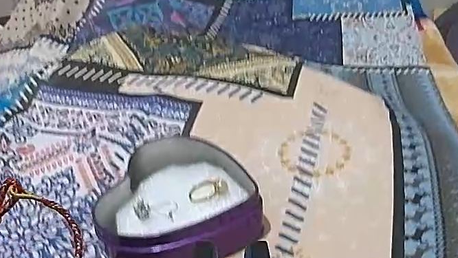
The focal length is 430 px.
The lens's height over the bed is eight inches.
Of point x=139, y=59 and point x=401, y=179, point x=401, y=179 is lower.
